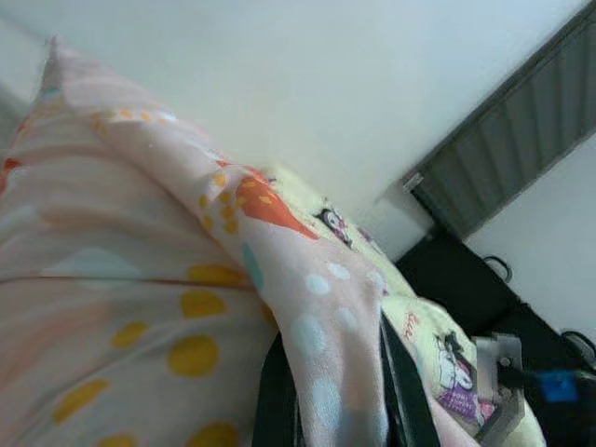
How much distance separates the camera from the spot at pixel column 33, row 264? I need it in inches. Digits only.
5.1
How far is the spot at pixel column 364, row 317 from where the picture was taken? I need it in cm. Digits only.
7.3
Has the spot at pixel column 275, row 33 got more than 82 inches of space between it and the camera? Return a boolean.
False
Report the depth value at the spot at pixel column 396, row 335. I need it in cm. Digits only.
7.4
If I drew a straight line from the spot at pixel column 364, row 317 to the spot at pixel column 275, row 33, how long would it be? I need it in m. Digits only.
0.906
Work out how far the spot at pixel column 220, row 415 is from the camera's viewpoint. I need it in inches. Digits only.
3.2
